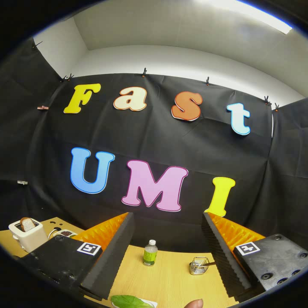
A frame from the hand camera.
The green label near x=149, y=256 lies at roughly 46.3 centimeters from the camera.
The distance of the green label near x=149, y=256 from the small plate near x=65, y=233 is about 55.8 centimeters.
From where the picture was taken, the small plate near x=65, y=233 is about 60.2 centimeters away.
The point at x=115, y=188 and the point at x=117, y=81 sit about 79.4 centimeters from each other.
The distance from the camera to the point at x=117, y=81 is 82.7 centimeters.
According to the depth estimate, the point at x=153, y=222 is 70.7 centimeters from the camera.
